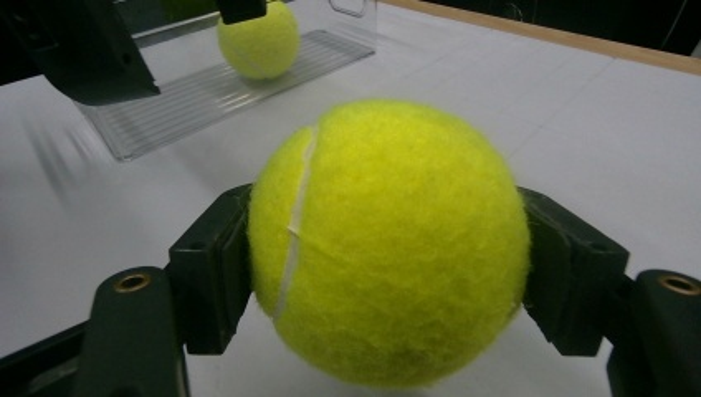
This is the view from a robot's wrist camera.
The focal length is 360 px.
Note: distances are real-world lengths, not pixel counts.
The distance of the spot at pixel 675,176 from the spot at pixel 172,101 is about 35.2cm.
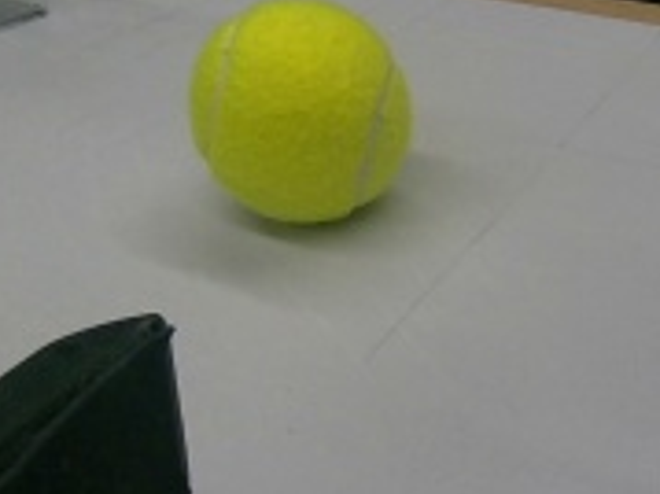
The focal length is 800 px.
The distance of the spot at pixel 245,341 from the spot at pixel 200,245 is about 5.1cm.
